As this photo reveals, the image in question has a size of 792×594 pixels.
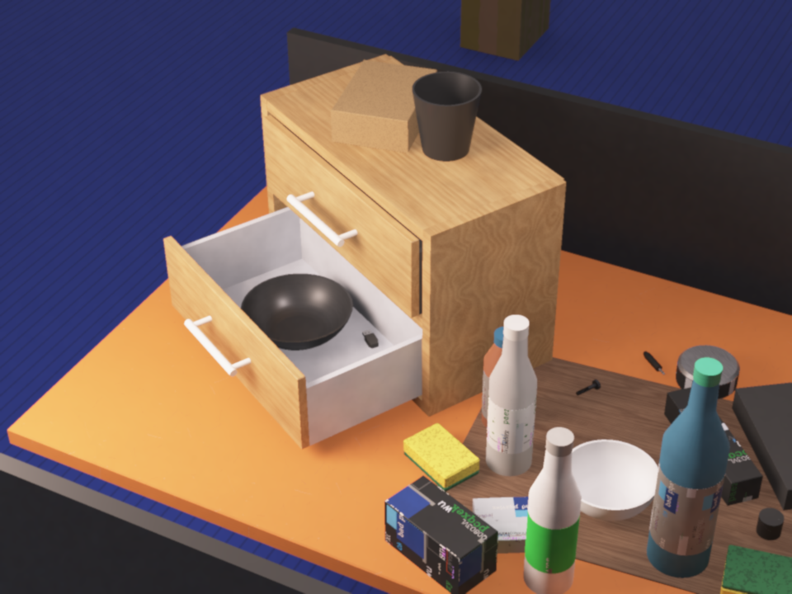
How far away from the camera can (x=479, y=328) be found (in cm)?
193.3

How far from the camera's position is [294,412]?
186.7 centimetres

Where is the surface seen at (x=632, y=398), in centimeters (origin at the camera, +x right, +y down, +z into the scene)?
(32.6, 14.0, 199.5)

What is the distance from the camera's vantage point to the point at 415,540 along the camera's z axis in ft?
5.689

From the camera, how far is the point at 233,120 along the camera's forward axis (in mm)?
4434

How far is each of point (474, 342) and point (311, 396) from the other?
241mm

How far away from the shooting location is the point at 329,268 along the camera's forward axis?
215.3 centimetres

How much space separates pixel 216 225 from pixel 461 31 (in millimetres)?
1244

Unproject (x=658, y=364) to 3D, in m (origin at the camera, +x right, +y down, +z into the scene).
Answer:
(0.370, 0.095, 2.040)

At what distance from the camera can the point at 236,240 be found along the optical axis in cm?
213.1

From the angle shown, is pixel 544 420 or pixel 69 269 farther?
pixel 69 269

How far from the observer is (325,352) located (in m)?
2.047

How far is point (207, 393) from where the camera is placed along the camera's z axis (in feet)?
6.607

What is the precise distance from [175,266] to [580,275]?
61.9 cm

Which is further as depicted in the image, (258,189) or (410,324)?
(258,189)

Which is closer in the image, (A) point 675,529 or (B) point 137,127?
(A) point 675,529

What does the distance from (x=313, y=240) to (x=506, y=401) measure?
496mm
